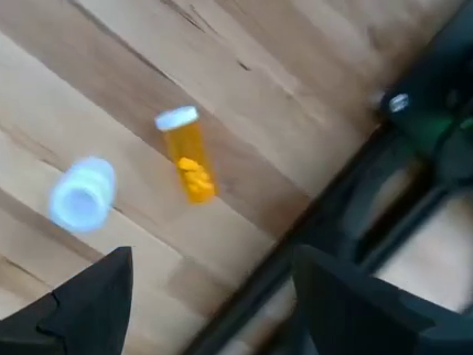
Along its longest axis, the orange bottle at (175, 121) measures 6.8 cm.
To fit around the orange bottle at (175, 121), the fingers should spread 2.4 cm.
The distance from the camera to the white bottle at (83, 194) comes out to 19.2 cm.
